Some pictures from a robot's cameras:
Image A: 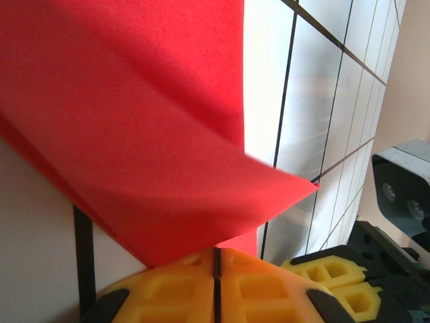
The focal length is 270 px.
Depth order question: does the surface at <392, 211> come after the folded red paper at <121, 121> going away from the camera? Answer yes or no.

yes

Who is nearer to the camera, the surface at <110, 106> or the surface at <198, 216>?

the surface at <110, 106>

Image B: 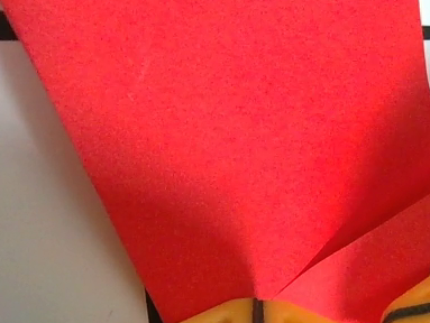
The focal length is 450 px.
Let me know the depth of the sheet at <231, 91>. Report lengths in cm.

8.5 centimetres

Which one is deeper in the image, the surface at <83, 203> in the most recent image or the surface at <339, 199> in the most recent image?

the surface at <339, 199> in the most recent image

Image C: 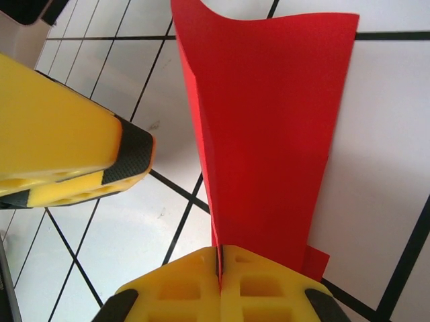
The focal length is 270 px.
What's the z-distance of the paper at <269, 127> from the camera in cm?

12.6 centimetres

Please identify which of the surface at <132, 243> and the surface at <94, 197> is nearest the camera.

the surface at <94, 197>

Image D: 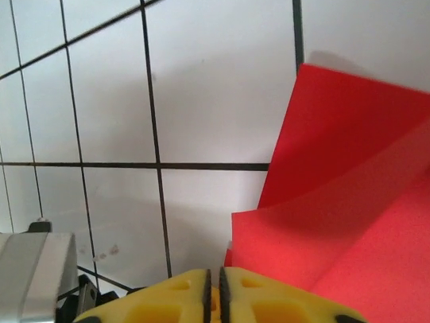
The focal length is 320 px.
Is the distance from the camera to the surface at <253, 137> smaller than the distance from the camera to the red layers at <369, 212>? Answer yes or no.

no

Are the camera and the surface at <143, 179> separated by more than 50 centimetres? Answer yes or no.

no

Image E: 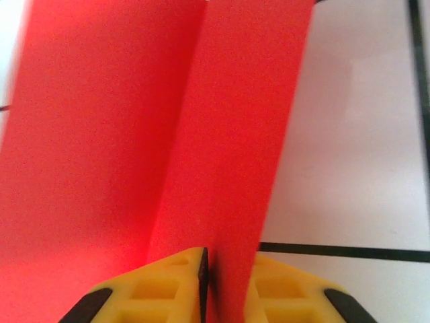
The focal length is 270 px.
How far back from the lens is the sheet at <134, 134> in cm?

14.5 centimetres

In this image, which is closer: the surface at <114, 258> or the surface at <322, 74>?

the surface at <322, 74>

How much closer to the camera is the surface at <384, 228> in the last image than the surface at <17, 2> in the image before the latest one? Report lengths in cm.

21.2 centimetres

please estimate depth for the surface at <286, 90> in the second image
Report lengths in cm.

9.3 centimetres

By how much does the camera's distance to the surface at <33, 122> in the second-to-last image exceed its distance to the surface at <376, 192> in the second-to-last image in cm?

19.6 centimetres

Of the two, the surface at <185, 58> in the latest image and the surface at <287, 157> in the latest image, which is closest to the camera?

the surface at <287, 157> in the latest image

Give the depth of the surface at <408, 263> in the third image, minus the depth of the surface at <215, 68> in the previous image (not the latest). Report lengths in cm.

-8.2 centimetres

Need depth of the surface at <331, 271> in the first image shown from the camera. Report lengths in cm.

15.2 centimetres

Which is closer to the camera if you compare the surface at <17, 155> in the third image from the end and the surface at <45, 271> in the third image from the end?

the surface at <17, 155> in the third image from the end

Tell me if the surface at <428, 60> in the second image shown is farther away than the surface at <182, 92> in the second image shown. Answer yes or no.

yes

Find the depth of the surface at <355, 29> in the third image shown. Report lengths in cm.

11.5 centimetres

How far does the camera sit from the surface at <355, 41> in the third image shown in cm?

11.4 centimetres

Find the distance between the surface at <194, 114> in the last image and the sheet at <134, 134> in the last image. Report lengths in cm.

3.7 centimetres

